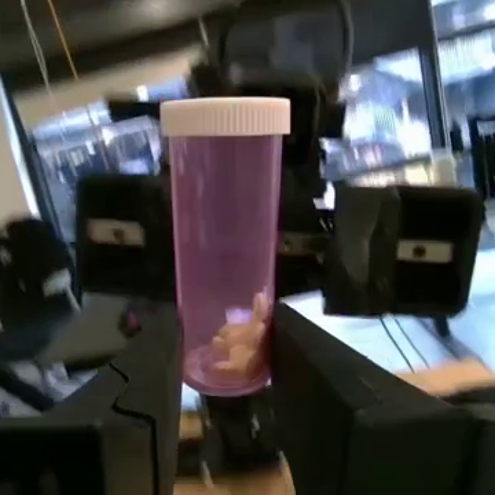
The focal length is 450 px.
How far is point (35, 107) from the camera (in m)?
2.994
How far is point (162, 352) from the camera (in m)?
0.079
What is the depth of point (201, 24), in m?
2.780
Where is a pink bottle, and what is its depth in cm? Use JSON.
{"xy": [224, 131], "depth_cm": 8.4}
